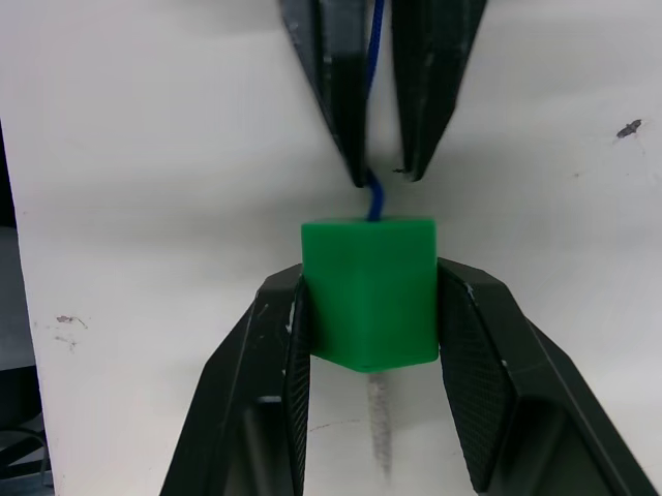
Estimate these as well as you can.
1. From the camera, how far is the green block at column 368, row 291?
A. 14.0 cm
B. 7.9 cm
B
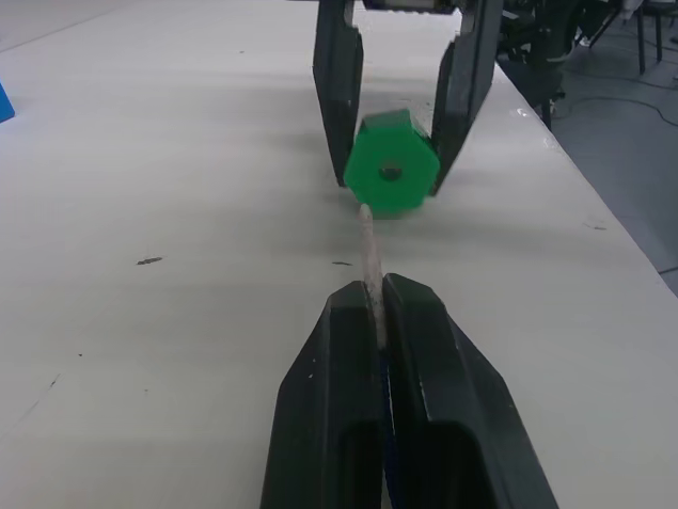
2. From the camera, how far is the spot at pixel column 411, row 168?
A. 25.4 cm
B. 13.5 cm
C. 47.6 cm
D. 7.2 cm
B
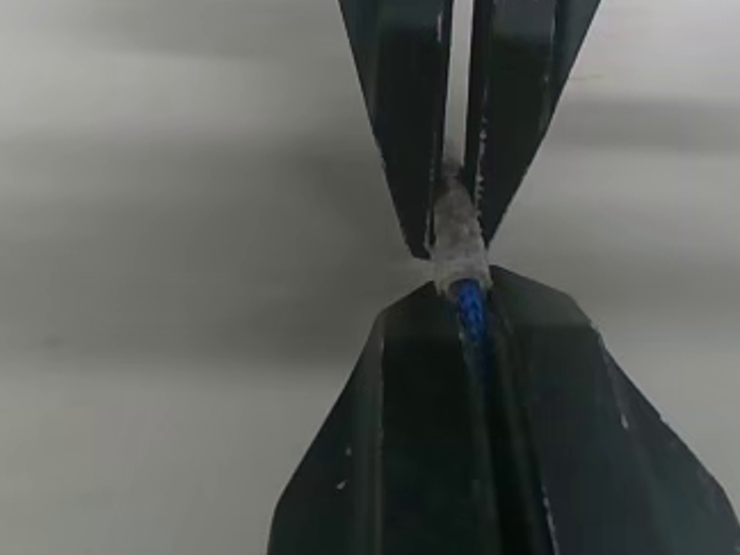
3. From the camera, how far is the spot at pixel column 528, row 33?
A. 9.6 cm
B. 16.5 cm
A
